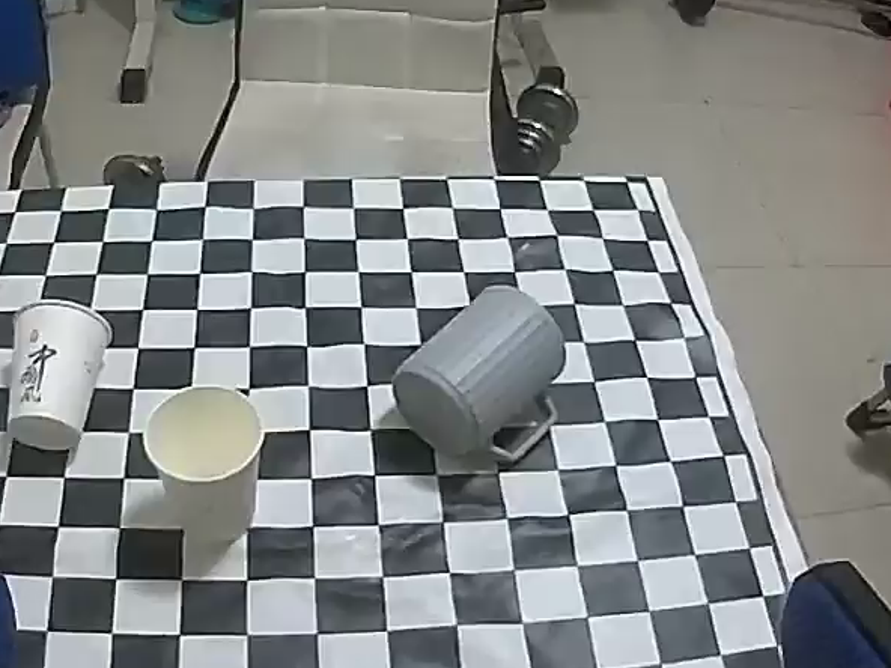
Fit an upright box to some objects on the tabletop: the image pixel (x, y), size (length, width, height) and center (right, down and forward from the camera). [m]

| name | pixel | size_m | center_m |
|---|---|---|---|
| white paper cup | [203, 444] | [0.070, 0.066, 0.088] | [-0.151, 0.091, 0.576] |
| gray mug | [479, 387] | [0.105, 0.082, 0.078] | [0.028, 0.038, 0.654] |
| white paper cup | [59, 346] | [0.088, 0.063, 0.068] | [-0.270, 0.037, 0.617] |

